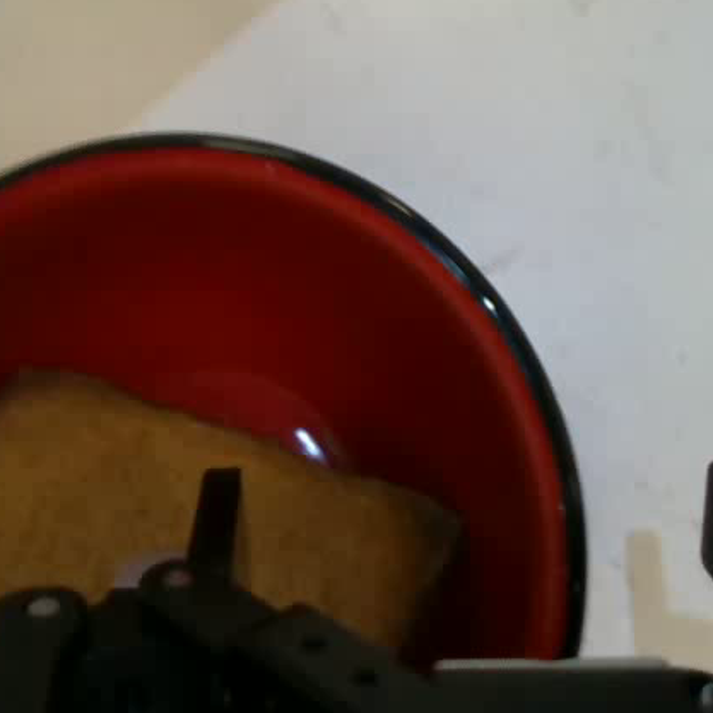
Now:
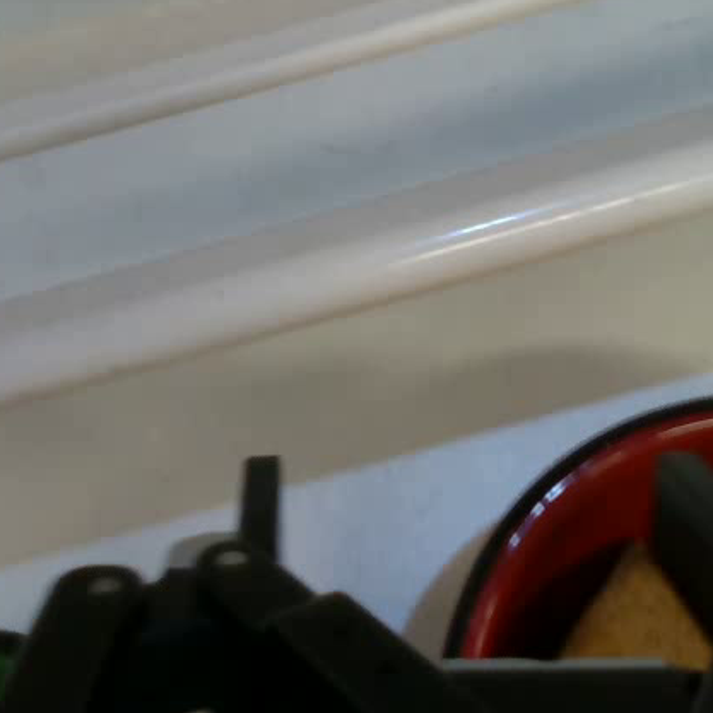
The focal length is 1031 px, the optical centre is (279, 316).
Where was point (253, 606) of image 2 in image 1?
on the gripper
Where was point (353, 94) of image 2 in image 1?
out of view
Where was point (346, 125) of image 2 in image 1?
out of view
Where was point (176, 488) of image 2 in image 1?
out of view
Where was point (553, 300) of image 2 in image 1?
out of view
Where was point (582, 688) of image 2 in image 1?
on the gripper
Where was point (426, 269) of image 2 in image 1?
out of view
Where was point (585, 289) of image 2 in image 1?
out of view
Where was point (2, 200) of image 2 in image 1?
out of view
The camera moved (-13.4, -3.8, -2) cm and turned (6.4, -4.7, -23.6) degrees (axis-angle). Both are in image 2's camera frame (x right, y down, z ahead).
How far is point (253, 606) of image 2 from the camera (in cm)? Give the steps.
Same point in image 1: it moves with the camera, so can't triangulate
Estimated depth ~ 12.3 cm
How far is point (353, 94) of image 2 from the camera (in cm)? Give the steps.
Same point in image 1: out of view, so can't triangulate
Estimated depth ~ 34.2 cm
